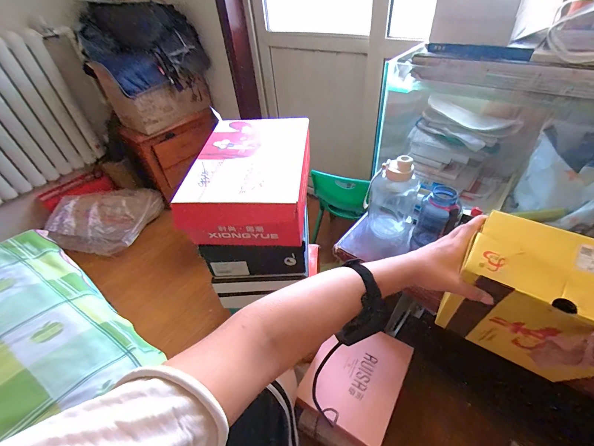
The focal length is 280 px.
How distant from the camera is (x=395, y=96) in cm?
90.6

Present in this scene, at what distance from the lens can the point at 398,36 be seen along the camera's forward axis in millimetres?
1018

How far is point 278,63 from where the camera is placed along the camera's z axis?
1467mm

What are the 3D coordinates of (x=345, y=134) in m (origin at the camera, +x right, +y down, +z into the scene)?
(0.251, -0.463, 1.487)

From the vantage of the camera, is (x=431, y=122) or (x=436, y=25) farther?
(x=431, y=122)

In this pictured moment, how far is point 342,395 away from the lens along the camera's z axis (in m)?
0.779

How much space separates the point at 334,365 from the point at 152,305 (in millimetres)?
908

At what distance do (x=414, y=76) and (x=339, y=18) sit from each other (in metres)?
1.257

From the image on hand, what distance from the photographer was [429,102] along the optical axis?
906mm

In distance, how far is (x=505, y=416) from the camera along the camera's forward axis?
84.2 cm

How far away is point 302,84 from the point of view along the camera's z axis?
1.466 meters

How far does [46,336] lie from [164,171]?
1209 millimetres

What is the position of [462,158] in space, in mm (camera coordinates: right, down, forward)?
(517, -200, 888)

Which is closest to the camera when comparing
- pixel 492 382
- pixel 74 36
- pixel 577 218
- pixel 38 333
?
pixel 577 218

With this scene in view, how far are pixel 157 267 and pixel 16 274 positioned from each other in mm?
600

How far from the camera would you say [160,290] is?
4.453 feet

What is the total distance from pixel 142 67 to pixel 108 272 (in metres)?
1.028

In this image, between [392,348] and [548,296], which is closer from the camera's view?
[548,296]

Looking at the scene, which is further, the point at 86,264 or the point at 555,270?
the point at 86,264

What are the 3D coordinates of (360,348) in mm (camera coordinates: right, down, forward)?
(195, 383, 872)

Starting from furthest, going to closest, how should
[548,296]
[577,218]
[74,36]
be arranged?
[74,36]
[577,218]
[548,296]

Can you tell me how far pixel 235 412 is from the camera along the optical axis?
0.254m

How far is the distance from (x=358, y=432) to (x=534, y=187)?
0.758 m
